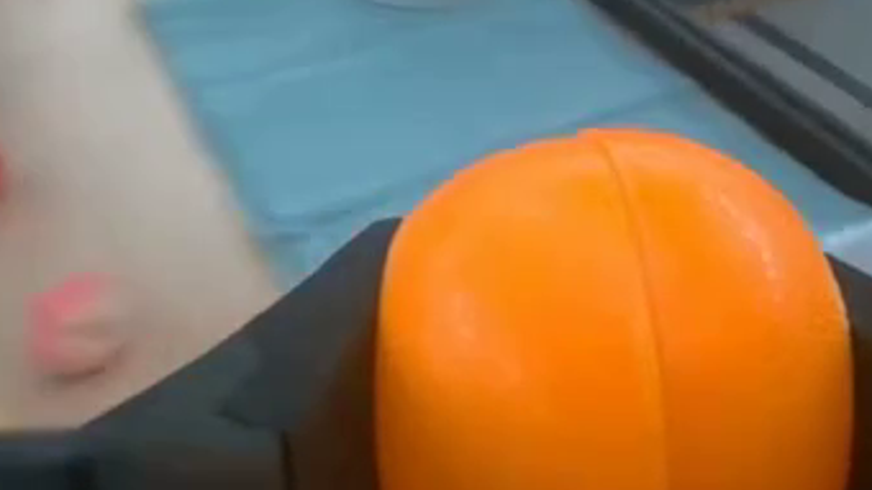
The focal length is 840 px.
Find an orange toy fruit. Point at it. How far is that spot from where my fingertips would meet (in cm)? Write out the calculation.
Where the fingertips would meet: pixel (593, 274), depth ~ 10.9 cm
Orange toy fruit: pixel (614, 345), depth ~ 7.5 cm
Forward = object depth - fingertip depth = 7.5 - 10.9 = -3.4 cm
Right of the fingertips ~ -0.1 cm
Down from the fingertips ~ 0.1 cm
Distance = sqrt(forward**2 + right**2 + down**2) = sqrt((-3.4)**2 + (-0.1)**2 + 0.1**2) = 3.4 cm
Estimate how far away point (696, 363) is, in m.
0.075
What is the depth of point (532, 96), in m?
0.425
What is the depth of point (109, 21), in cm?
46.6
